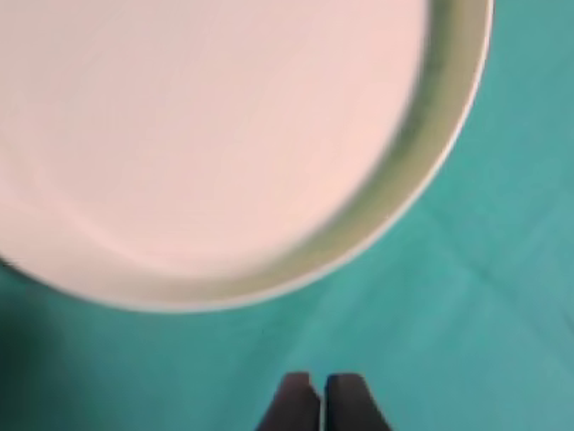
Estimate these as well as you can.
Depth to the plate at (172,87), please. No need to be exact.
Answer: Its depth is about 23 cm.
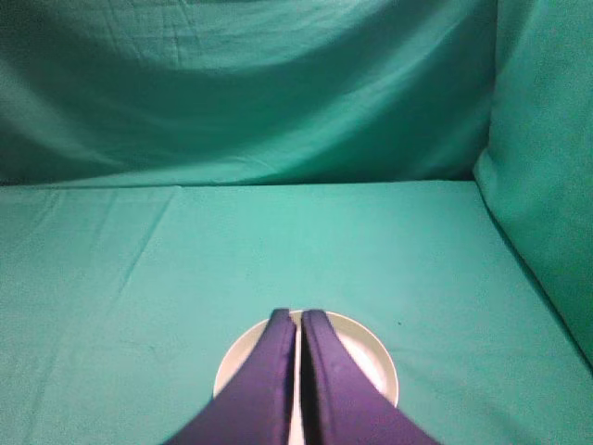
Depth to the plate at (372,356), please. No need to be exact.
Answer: Its depth is about 50 cm.
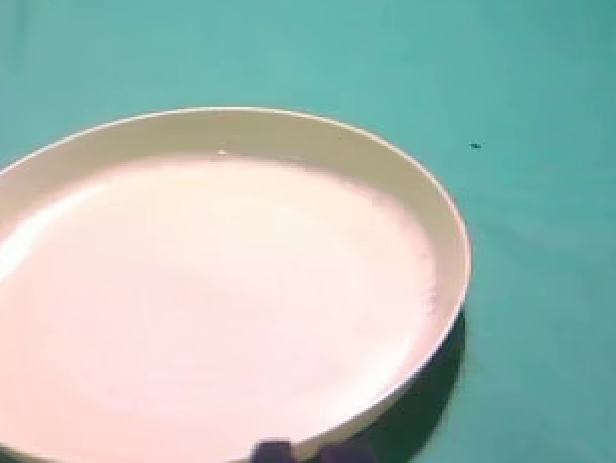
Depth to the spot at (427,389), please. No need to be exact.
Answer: Its depth is about 31 cm.
